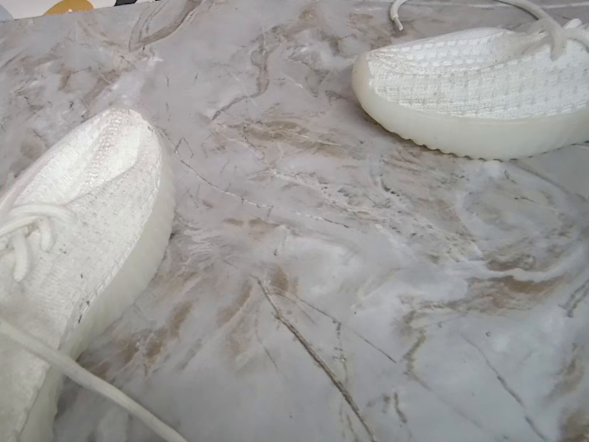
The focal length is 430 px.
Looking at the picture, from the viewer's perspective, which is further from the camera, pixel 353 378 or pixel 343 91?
pixel 343 91

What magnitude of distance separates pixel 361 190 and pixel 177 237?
10.6cm

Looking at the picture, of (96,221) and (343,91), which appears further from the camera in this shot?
(343,91)

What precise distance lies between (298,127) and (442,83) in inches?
3.08

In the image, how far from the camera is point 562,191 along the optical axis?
0.938ft

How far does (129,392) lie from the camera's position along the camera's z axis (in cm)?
16.6

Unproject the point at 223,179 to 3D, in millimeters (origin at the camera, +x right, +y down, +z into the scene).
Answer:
(-42, -22, 252)

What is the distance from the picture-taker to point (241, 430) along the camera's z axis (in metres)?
0.168

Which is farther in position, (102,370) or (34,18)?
(34,18)

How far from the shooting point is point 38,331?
0.130 metres

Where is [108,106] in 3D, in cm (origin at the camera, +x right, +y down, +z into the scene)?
(-12.7, -7.5, 27.9)

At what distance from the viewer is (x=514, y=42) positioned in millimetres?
289

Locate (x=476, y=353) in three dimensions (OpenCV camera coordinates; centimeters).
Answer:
(7.2, 5.3, 21.2)

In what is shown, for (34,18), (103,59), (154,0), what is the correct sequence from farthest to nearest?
(154,0) → (34,18) → (103,59)

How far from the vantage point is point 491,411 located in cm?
19.7

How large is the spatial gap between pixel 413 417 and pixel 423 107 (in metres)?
0.156

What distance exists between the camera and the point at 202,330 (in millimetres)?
191

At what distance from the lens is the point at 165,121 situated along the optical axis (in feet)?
0.907

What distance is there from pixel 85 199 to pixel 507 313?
0.195 metres

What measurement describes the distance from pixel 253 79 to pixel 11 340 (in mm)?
245

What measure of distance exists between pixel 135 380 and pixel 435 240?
16.3 centimetres

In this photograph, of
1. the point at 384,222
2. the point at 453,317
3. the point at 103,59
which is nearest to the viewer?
the point at 453,317

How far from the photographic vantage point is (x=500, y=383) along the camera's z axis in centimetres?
20.5
